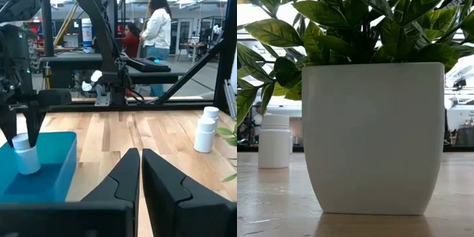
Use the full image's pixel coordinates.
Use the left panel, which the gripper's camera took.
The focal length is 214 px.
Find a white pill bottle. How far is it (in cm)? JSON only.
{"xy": [28, 157], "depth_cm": 39.0}
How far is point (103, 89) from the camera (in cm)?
76.7
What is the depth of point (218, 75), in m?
0.760
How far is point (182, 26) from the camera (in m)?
3.924
